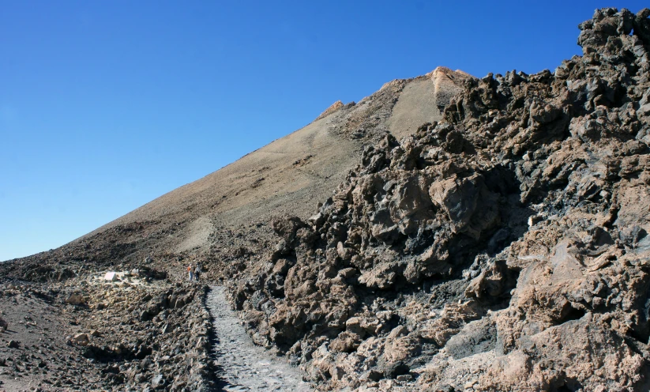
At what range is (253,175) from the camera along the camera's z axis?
54938 mm

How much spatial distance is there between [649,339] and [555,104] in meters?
6.77

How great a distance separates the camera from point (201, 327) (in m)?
14.7

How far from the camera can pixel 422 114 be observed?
5697cm

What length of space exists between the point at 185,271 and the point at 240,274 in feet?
27.6

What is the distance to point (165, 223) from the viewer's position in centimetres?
4419

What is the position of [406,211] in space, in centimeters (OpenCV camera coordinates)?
(180, 34, 1087)

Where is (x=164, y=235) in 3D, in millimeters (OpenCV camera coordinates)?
(-13163, 3275, 40406)

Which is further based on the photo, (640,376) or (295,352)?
(295,352)

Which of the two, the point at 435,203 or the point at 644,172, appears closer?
the point at 644,172

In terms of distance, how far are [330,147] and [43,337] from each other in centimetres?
4537

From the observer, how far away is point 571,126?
1028cm

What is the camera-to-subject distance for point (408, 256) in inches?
425

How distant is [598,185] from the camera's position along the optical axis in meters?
8.41

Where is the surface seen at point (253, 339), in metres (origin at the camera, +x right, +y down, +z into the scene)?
(-1.91, 3.84, 13.20)

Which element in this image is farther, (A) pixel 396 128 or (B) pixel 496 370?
(A) pixel 396 128

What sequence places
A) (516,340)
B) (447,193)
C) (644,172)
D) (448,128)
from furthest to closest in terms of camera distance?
1. (448,128)
2. (447,193)
3. (644,172)
4. (516,340)

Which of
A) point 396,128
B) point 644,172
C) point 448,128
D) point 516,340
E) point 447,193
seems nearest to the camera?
point 516,340

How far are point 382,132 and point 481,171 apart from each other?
46605 millimetres

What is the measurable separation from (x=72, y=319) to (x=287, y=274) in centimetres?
981

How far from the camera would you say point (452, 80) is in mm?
64562

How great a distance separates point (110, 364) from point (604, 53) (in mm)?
15540

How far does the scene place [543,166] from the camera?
10141 mm
